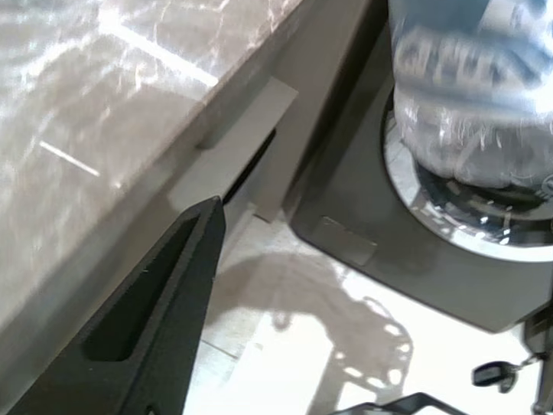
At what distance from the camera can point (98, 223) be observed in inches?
11.40

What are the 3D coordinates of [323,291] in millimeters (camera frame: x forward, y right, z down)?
(1295, 122, 219)

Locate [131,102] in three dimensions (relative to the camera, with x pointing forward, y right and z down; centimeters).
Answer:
(34.0, -9.1, -6.6)

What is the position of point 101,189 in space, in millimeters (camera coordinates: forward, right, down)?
(298, -97, -10)

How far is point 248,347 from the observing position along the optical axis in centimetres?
116.7

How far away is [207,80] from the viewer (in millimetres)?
368

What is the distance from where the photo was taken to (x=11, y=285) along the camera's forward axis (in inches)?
10.07

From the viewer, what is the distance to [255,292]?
1256mm

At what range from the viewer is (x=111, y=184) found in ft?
0.989

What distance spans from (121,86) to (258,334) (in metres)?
0.929

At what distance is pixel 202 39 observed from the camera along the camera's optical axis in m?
0.391

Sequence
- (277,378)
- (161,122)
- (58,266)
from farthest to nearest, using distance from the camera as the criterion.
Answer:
(277,378) > (161,122) > (58,266)

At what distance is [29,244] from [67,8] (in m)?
0.191

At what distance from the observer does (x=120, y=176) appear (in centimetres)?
30.6

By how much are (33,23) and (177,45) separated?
9.1 cm

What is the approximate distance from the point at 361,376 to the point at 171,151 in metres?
0.985

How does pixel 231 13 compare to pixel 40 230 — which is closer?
pixel 40 230

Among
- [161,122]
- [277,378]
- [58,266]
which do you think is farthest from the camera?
[277,378]

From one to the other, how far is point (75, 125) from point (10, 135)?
0.034 meters

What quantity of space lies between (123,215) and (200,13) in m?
0.184

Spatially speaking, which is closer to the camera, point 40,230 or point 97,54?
point 40,230

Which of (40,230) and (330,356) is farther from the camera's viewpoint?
(330,356)

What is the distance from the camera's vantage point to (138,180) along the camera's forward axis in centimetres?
31.5
